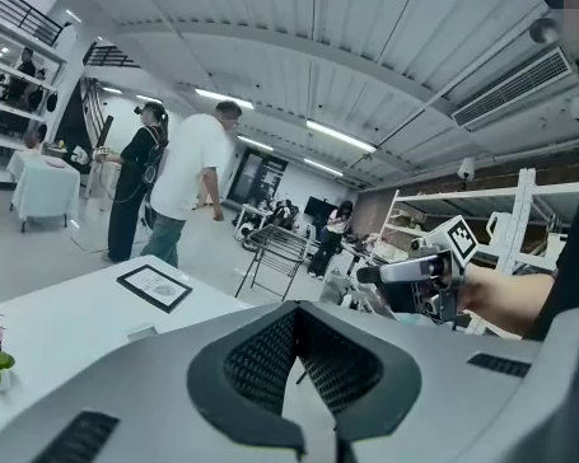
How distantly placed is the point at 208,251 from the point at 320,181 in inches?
115.79

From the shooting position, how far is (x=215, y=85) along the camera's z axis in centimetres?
316.4

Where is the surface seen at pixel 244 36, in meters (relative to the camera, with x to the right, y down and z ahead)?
(-0.525, -2.170, 1.481)

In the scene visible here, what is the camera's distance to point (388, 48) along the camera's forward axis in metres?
1.209

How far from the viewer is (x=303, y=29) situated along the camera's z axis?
1344 millimetres

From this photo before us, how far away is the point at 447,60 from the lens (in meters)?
0.998

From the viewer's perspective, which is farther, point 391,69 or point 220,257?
point 220,257

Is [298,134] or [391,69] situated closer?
[391,69]

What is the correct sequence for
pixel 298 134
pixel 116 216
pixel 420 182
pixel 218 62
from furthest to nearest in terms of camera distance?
pixel 298 134
pixel 420 182
pixel 218 62
pixel 116 216

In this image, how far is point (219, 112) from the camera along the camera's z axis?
124.3 cm

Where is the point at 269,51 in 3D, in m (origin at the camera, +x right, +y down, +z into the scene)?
(-0.278, -2.277, 1.813)

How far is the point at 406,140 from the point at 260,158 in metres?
3.187

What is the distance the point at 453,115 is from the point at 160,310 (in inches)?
103.78

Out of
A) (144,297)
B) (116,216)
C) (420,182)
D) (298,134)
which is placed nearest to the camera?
(144,297)

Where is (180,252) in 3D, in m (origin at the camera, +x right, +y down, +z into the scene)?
(-1.513, 0.319, 2.486)

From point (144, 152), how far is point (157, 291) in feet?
4.849

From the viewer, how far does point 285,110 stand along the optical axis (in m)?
3.436

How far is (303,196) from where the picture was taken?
14.797ft

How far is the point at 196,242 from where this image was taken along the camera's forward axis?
9.924 ft

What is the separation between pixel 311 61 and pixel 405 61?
112.4 centimetres

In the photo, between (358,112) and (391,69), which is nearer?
(391,69)

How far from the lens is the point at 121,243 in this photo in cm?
151.9

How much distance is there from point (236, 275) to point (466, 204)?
2870 millimetres
